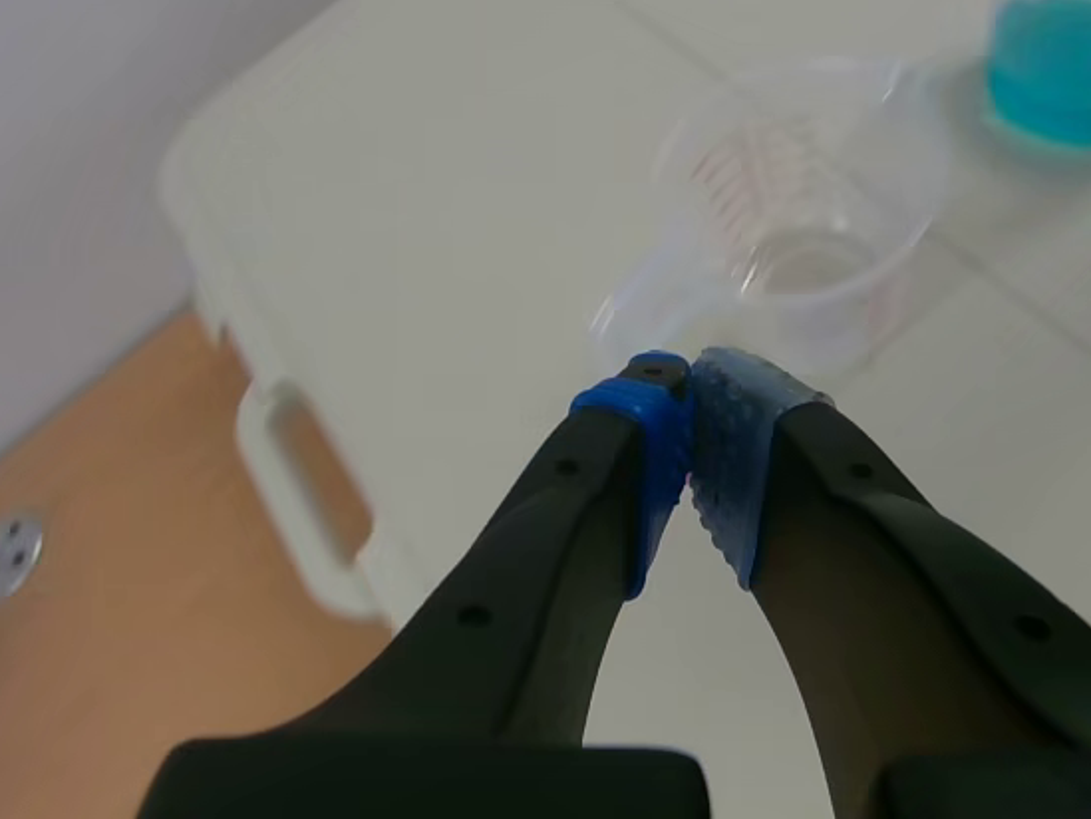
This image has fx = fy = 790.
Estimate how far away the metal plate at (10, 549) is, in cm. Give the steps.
Actual size: about 6.8 cm
Edge pixels: (10, 517), (10, 593)
Size in the image = 593 - 517 = 76 px
Depth = focal length * actual size / size in the image = 790 * 6.8 / 76 = 70.7 cm
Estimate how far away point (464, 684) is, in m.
0.058
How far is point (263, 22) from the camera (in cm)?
61.7
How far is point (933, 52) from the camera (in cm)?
35.8
